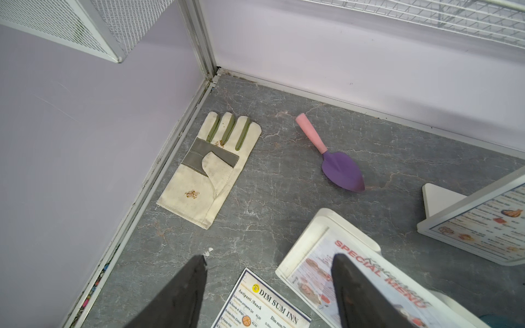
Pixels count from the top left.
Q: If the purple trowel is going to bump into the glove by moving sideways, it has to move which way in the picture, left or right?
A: left
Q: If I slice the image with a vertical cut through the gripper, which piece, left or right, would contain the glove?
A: left
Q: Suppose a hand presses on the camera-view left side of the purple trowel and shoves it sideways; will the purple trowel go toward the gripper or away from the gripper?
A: away from the gripper
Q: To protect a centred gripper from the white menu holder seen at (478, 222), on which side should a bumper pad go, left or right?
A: right
